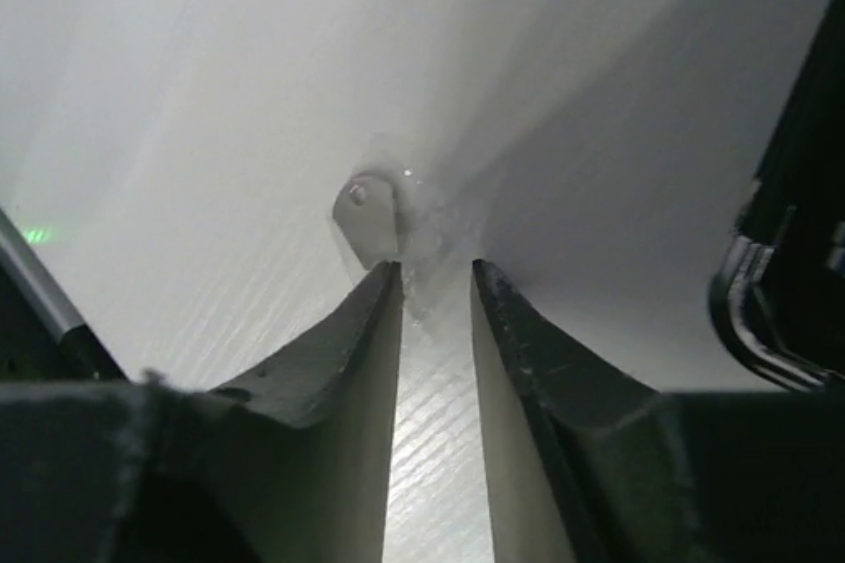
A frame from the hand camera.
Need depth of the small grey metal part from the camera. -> I'd estimate 16.3cm.
